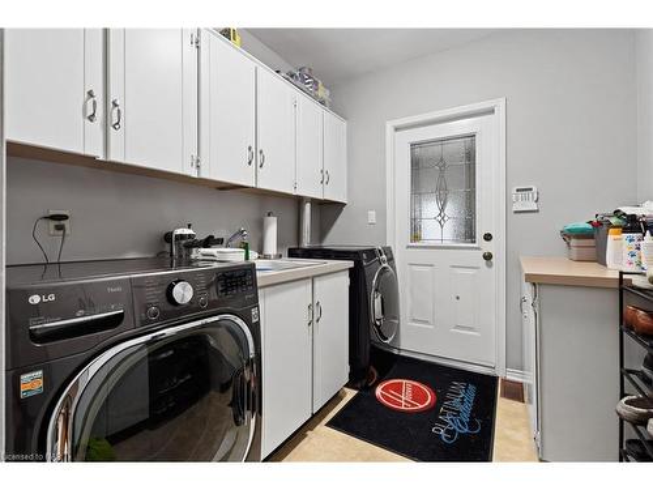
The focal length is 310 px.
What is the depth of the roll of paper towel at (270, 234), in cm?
228.9
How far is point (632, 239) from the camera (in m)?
1.336
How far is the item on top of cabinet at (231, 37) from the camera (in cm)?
174.7
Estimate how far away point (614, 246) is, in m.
1.453
